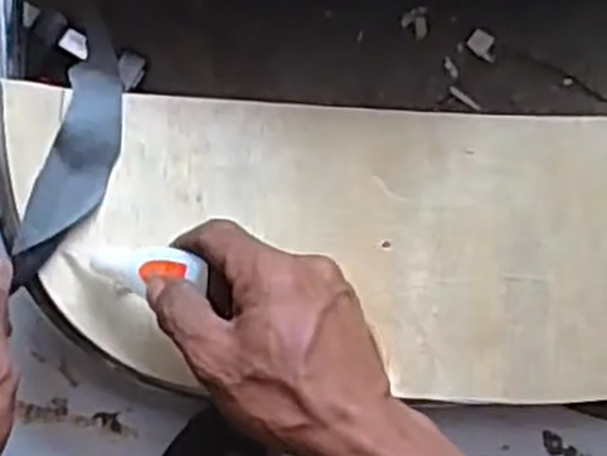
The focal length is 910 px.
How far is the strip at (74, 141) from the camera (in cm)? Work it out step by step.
Edge pixels: (100, 22), (11, 291)
Real size ≈ 15.0 cm
Apparent size = √((100 − 11)² + (291 − 22)²) = 283 px
Depth = focal length × real size ÷ apparent size = 910 × 15.0 ÷ 283 = 48.2 cm
